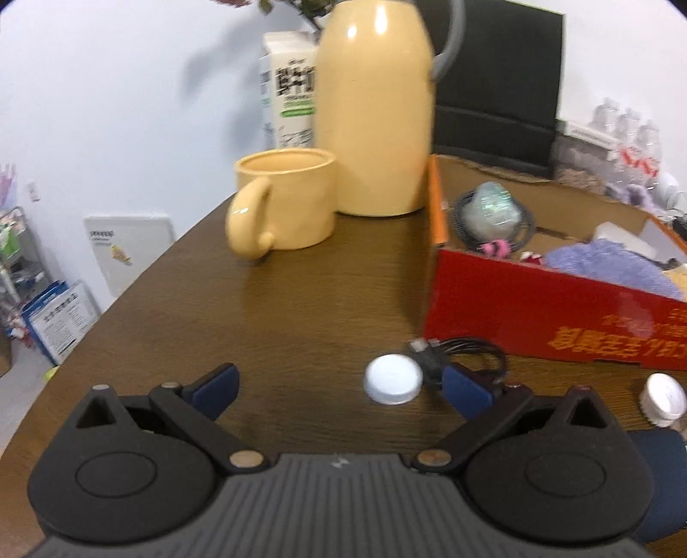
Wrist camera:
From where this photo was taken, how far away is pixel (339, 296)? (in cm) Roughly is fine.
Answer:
24
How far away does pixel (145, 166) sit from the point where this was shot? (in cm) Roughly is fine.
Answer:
67
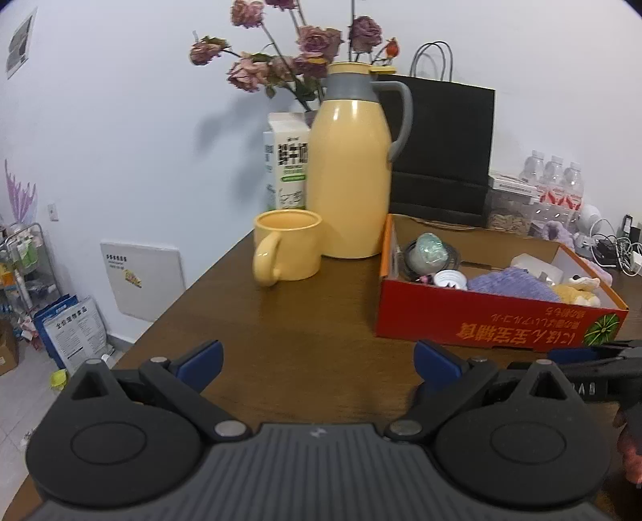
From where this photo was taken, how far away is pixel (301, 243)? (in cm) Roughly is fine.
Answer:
39
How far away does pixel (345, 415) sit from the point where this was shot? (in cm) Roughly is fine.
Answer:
22
